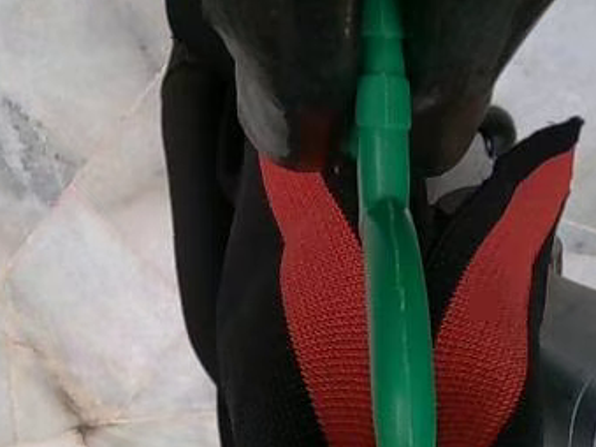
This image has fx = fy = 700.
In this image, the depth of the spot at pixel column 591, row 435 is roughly 28.9 cm.
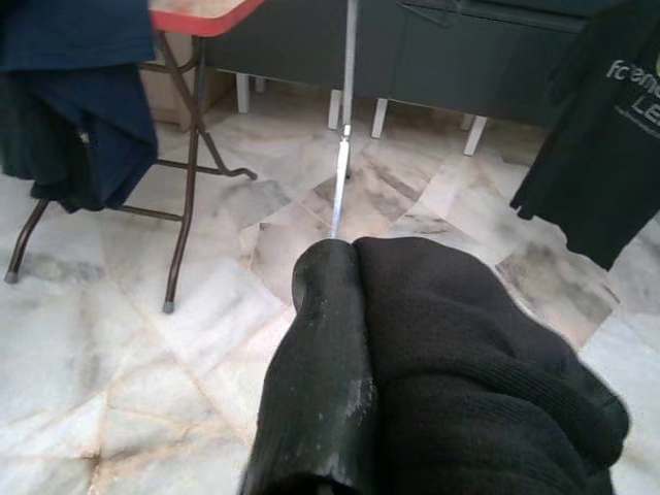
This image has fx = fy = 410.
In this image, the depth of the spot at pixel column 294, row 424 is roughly 8.2 cm.
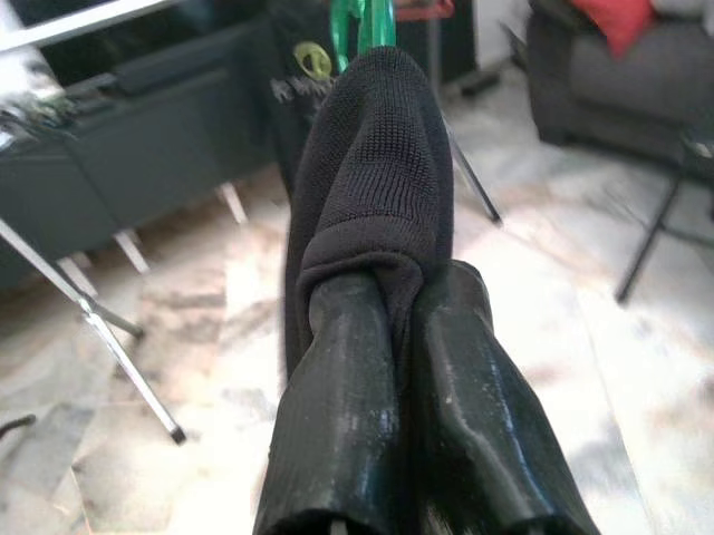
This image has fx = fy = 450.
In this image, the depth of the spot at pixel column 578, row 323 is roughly 97.7 cm.
